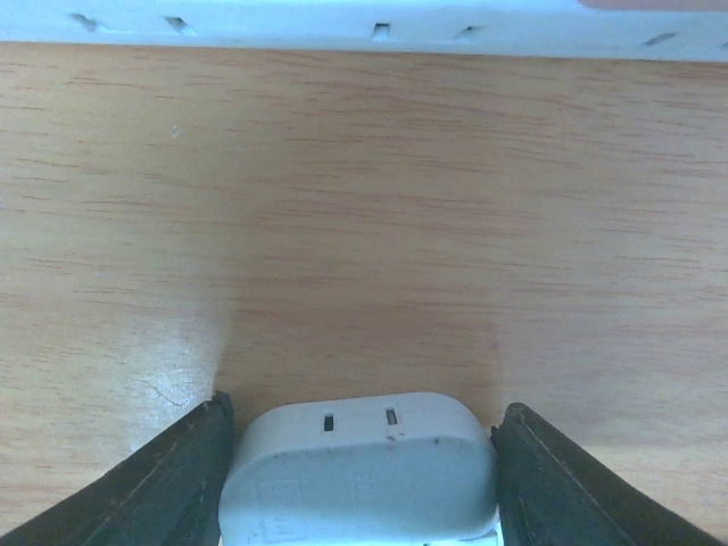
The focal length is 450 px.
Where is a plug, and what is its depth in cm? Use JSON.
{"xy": [395, 469], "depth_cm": 8.2}
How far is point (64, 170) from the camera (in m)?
0.083
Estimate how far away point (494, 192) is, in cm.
8.9
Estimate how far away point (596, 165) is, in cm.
8.9
